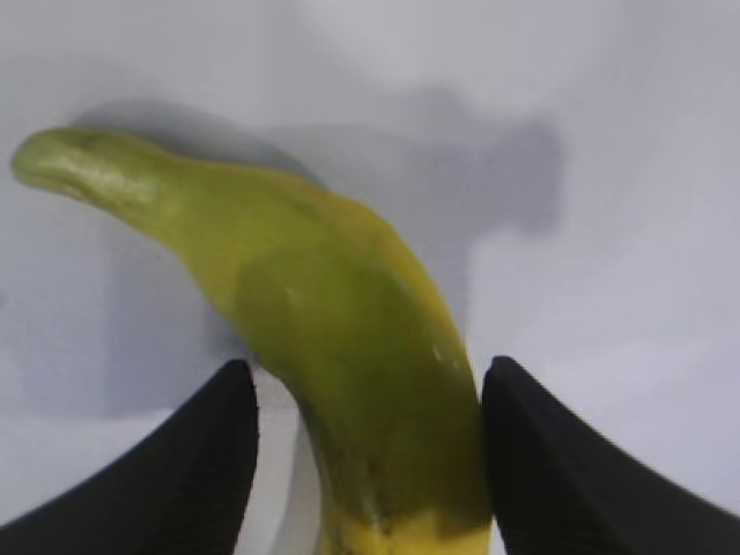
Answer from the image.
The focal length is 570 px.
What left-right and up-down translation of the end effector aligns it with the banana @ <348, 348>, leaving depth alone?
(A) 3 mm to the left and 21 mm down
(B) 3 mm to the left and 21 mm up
B
